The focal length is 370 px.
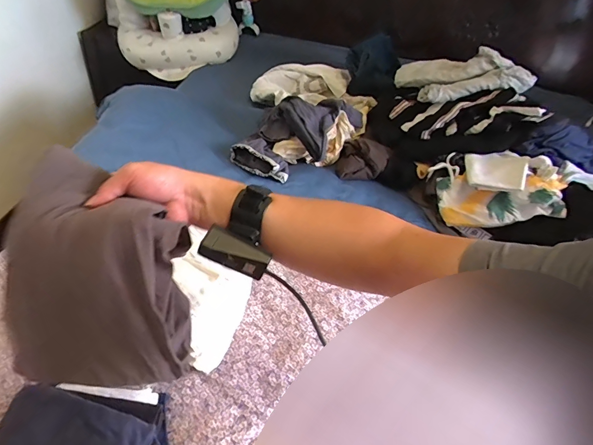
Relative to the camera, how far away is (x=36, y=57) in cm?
137.2

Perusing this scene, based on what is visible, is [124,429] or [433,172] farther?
[433,172]

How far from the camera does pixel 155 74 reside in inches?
55.17

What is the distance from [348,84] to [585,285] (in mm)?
1128

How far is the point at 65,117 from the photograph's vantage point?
1498 millimetres

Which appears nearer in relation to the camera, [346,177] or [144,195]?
[144,195]

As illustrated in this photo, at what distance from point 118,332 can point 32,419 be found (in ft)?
0.500

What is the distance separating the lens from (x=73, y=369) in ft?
1.327

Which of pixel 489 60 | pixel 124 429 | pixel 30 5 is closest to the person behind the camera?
pixel 124 429

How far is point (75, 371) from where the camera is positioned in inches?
15.92

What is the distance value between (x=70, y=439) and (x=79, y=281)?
18.6 centimetres

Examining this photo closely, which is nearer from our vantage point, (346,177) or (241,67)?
(346,177)

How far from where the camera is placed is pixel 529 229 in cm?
79.2

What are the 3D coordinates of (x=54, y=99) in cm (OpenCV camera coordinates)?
(-93.8, -47.6, 145.3)

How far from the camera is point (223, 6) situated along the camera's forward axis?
1.361m

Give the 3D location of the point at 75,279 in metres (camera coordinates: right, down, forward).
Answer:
(-0.216, 0.056, 0.366)

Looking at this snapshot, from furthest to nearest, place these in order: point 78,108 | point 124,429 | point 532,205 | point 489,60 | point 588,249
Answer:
point 78,108
point 489,60
point 532,205
point 124,429
point 588,249

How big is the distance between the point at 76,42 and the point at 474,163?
1532 millimetres

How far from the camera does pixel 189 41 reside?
133.9cm

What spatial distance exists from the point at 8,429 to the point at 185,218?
295 millimetres

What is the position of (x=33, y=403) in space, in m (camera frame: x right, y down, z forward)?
(-0.299, 0.206, 0.427)

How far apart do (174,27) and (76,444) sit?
130.1 centimetres

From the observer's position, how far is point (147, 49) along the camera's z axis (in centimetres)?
133.0
